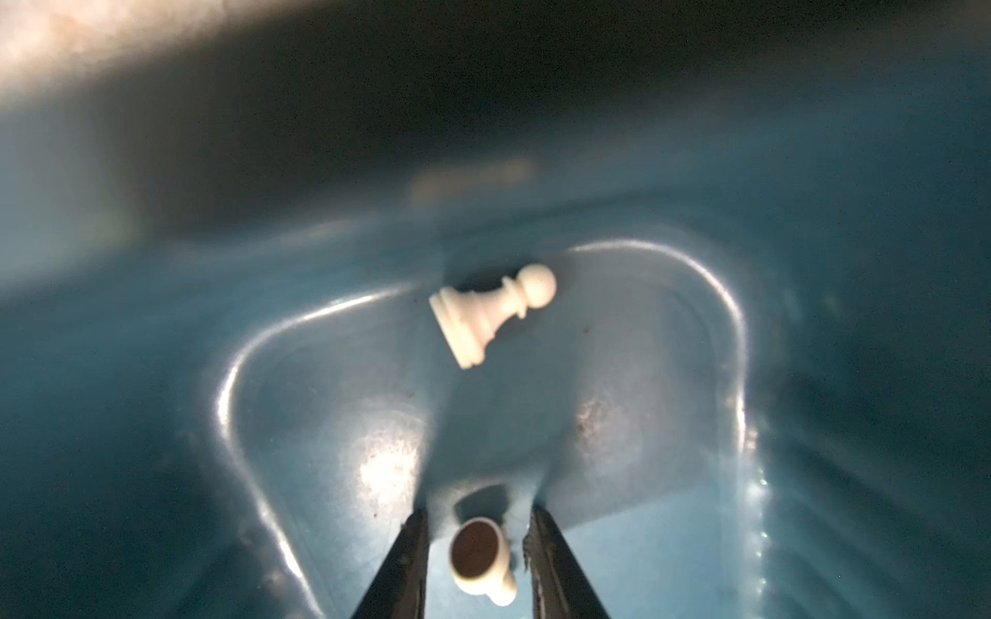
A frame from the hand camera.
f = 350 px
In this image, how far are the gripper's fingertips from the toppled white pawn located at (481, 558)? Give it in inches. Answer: Approx. 0.3 in
